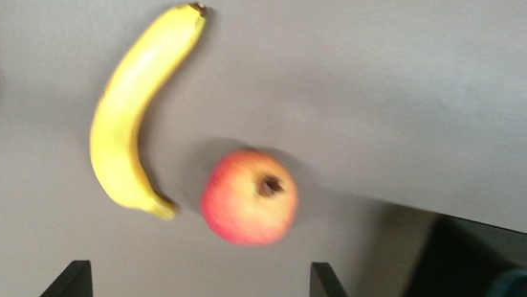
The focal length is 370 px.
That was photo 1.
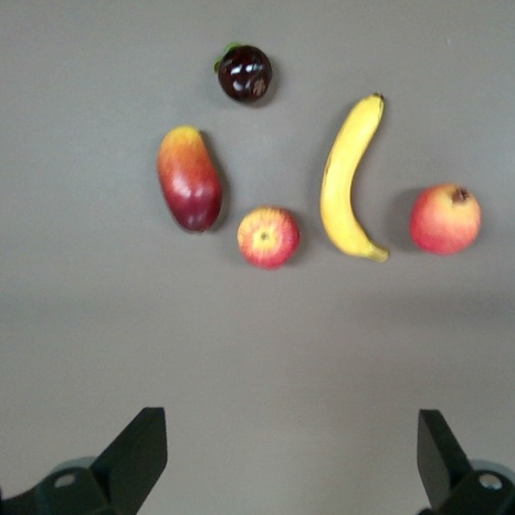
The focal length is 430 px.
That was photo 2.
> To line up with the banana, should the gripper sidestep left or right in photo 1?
Left.
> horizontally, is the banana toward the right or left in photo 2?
Right.
